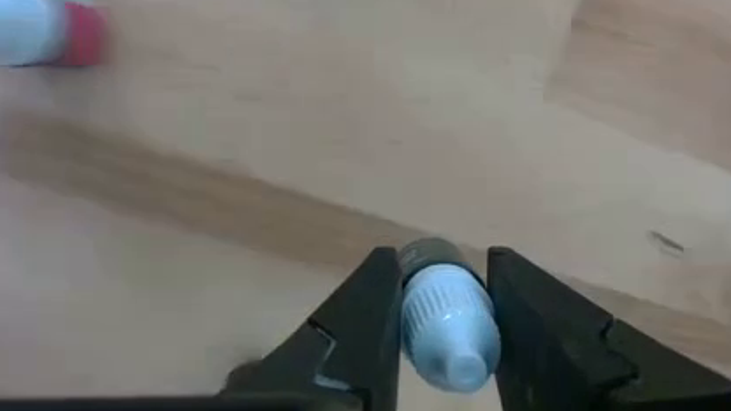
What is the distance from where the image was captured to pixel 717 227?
16.4 centimetres

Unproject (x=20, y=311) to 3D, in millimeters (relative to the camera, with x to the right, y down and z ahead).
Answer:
(-88, 27, 152)

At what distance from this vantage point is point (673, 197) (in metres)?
0.161

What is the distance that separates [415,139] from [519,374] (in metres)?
0.081

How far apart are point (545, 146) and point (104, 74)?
4.53 inches

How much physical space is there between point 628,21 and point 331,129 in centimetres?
8.6

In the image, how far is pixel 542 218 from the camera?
159 millimetres

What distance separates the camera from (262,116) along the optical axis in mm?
147

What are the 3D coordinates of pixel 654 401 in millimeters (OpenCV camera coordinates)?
(25, 17, 49)

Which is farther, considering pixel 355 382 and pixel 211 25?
pixel 211 25

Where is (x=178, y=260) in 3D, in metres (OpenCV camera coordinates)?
(-0.049, 0.014, 0.153)

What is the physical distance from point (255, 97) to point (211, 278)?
0.049 metres

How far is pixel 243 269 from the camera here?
15.5 cm

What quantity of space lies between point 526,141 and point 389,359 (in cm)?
9.6

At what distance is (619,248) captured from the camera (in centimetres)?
16.3

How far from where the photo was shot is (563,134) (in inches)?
6.08

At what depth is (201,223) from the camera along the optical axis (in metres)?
0.151

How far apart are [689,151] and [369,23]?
0.323 feet

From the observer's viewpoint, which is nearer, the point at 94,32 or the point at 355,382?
the point at 355,382

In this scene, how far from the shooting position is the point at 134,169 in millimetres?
147
